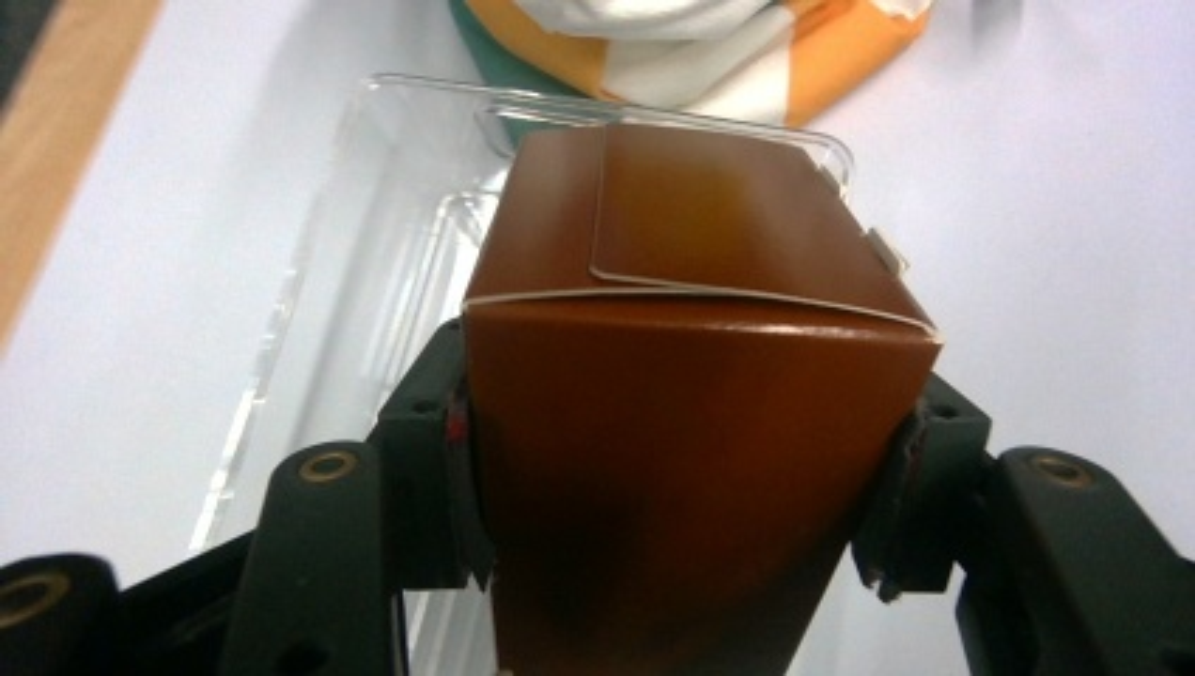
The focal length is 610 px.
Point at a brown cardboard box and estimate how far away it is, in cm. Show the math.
Position in the image: (703, 339)
Opposite edges: (475, 402), (915, 397)
Span in the image = √((915 - 475)² + (402 - 397)²) = 440 px
Real span ≈ 5.4 cm
Depth = focal length · real span / span in the image = 610 · 5.4 / 440 = 7.5 cm
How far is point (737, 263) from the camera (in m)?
0.077
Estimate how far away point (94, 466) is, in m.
0.264
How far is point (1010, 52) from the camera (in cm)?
25.9
